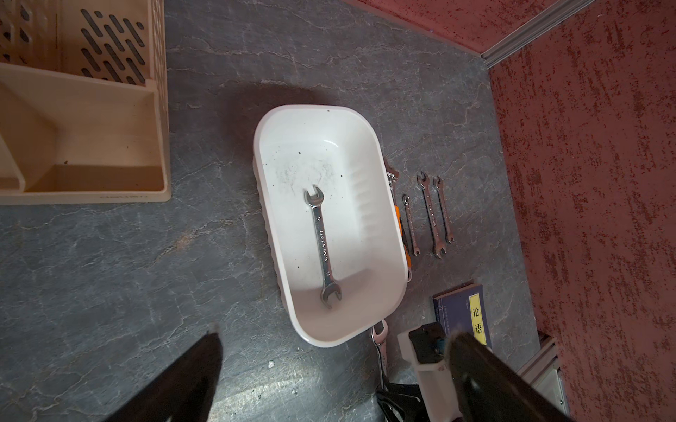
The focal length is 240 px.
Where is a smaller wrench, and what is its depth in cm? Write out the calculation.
Pixel: (407, 199)
Edge pixels: (405, 194), (416, 255)
Apparent size = sqrt((416 - 405)^2 + (255 - 194)^2) = 62 px
Actual size ≈ 10.3 cm
Distance from the camera = focal length * actual size / apparent size = 240 * 10.3 / 62 = 39.9 cm
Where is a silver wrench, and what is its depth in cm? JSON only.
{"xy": [423, 180], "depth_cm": 44.8}
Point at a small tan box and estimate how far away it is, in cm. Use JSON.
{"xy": [85, 120], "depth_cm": 19.6}
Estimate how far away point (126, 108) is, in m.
0.187
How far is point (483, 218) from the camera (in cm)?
53.5
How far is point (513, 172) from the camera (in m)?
0.664
